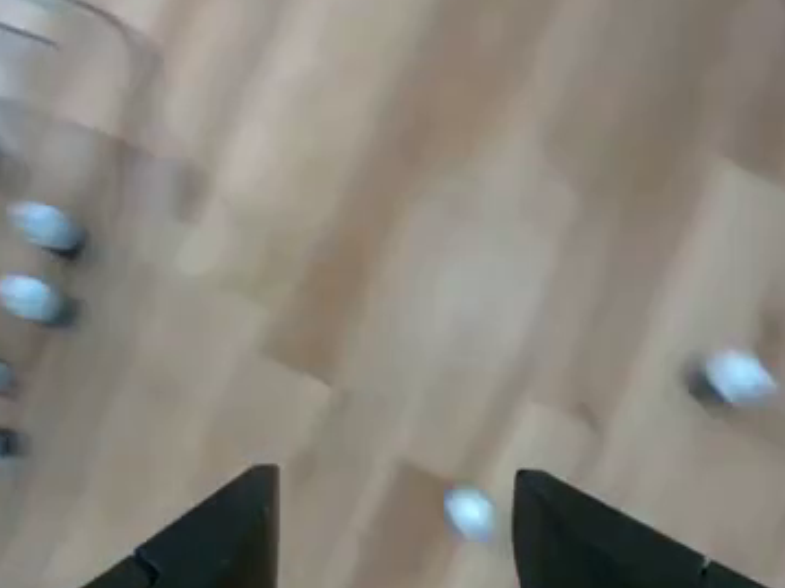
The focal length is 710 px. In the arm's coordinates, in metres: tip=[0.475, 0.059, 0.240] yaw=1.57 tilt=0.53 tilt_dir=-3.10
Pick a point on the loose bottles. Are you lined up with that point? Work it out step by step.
Loose bottles: pixel (469, 508)
Going straight down, the gripper lands at: (381, 508)
Offset right in the picture ~ 0.035 m
Offset up in the picture ~ 0.000 m
Picture right, in the arm's axes = (cos(yaw), sin(yaw)) = (cos(1.57), sin(1.57)) = (0.001, 1.000)
Picture up, in the arm's axes = (-sin(yaw), cos(yaw)) = (-1.000, 0.001)
Move = offset right * picture right + offset up * picture up = 0.035 * (0.001, 1.000) + 0.000 * (-1.000, 0.001) = (0.000, 0.035) m
Target = tip + move = (0.475, 0.059) + (0.000, 0.035) = (0.475, 0.094) m
Length of the move = sqrt(0.000**2 + 0.035**2) = 0.035 m
Lined up (within 0.02 m)? 0.035 >= 0.02, so no
